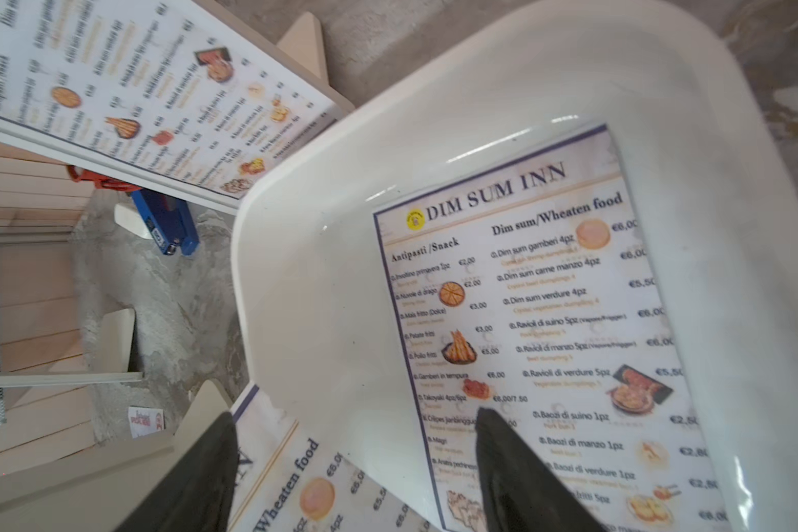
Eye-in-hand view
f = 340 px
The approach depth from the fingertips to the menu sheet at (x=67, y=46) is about 13.4 centimetres.
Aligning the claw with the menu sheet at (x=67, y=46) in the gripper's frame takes 15.1 centimetres to the left and 9.0 centimetres up.
